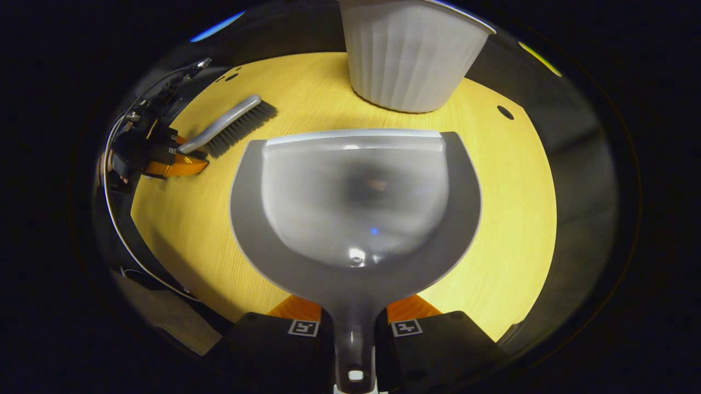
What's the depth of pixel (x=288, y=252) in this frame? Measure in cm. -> 15.1 centimeters
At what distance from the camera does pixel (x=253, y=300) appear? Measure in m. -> 0.174 meters
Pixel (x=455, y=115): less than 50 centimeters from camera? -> yes
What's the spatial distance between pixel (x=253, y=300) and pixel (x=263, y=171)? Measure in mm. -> 195 millimeters
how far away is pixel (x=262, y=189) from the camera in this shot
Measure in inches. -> 6.8 inches
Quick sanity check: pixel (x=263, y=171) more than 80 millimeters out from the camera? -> yes
